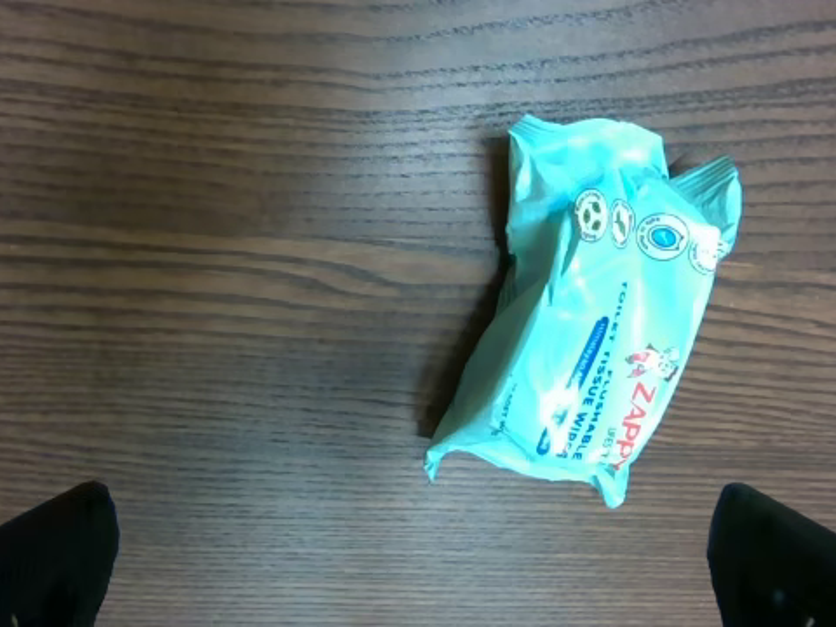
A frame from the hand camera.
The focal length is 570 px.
To line the gripper up with the teal packet at (622, 234), it should move 6.3 cm right and 2.3 cm up.
To be level with the teal packet at (622, 234), the gripper must still advance 8.3 cm.
